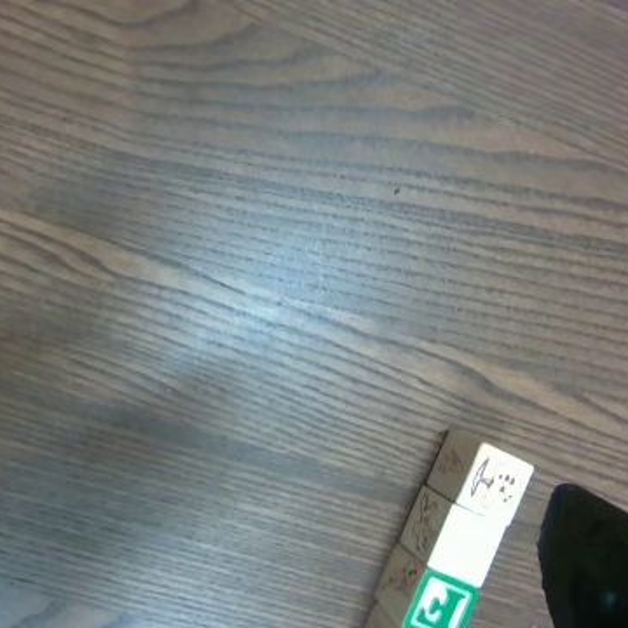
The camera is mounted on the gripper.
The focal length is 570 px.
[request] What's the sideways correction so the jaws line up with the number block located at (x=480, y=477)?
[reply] 4.4 in right
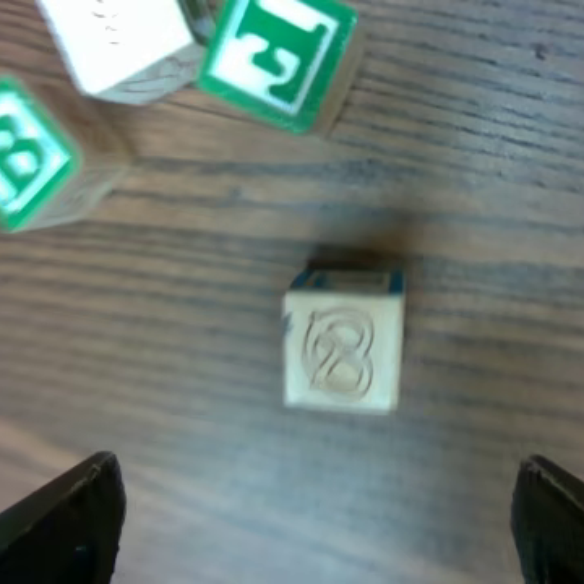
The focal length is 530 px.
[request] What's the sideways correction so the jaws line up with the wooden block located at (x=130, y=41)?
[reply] 1.7 in left
